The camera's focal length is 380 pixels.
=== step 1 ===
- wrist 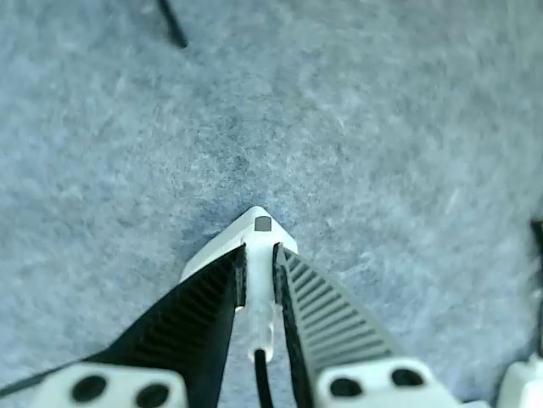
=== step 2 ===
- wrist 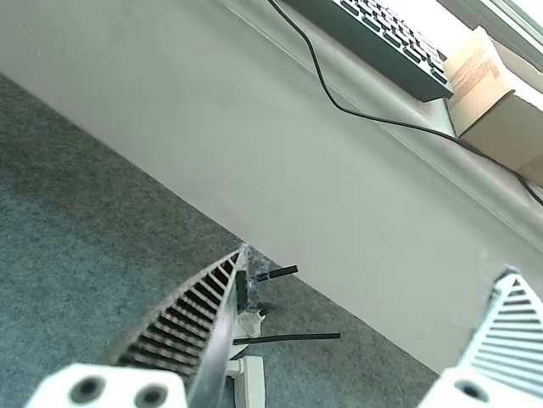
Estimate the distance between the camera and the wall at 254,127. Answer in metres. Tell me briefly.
Maybe 0.376 m.

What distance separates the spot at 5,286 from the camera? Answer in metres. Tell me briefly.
Roughly 0.328 m.

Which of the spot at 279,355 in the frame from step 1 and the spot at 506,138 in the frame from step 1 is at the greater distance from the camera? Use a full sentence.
The spot at 279,355 in the frame from step 1 is the farther one.

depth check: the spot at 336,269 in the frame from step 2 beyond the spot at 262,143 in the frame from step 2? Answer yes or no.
yes

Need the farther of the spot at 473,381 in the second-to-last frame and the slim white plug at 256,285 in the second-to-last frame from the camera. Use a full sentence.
The spot at 473,381 in the second-to-last frame is the farther one.

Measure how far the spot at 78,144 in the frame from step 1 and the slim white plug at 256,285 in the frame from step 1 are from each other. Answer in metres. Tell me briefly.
Looks like 0.095 m.

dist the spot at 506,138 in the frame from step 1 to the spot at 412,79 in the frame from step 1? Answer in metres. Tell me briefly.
Best guess: 0.051 m.

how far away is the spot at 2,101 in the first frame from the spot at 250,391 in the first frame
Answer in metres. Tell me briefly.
About 0.186 m apart.

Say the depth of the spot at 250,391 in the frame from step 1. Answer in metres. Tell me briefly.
Its depth is about 0.217 m.

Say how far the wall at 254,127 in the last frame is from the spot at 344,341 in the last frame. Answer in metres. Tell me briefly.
That's roughly 0.285 m.

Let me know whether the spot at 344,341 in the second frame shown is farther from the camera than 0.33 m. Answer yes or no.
yes

